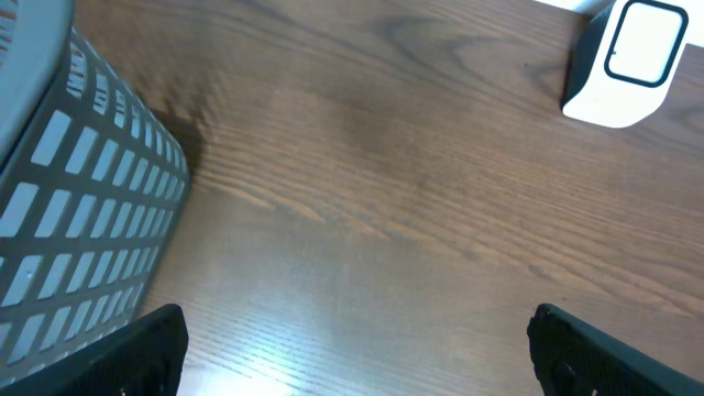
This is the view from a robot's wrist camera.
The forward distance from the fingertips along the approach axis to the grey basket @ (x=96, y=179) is 12 cm.
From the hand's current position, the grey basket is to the left.
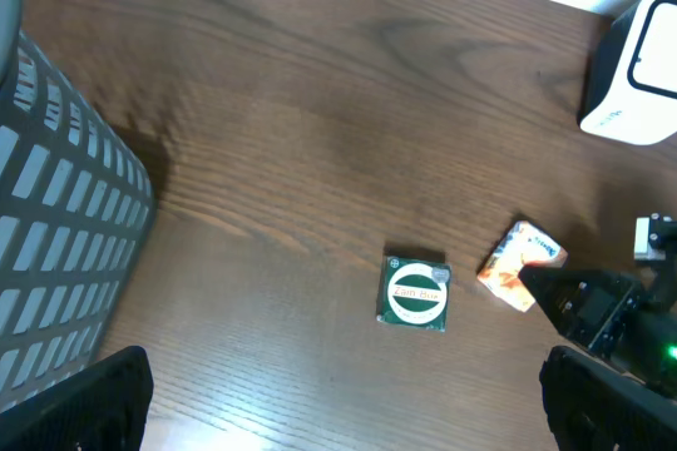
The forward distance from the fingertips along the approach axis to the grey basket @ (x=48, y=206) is 12 cm.
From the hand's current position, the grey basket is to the left.
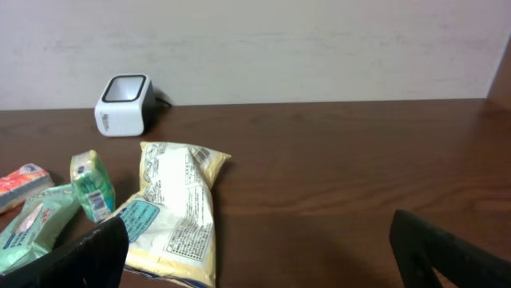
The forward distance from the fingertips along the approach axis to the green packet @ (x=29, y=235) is 13 cm.
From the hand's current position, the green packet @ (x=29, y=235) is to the left.
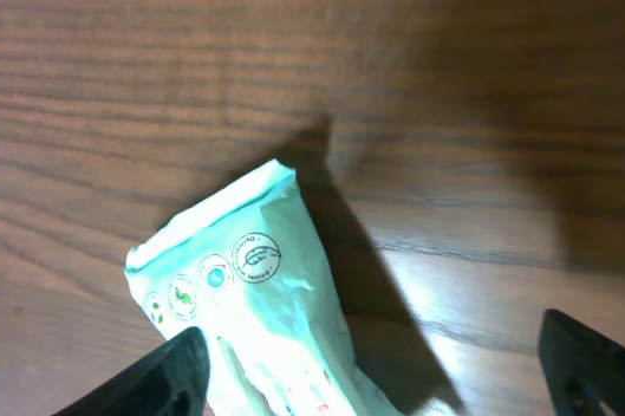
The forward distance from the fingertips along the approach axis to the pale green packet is 2 cm.
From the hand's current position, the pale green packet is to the left.
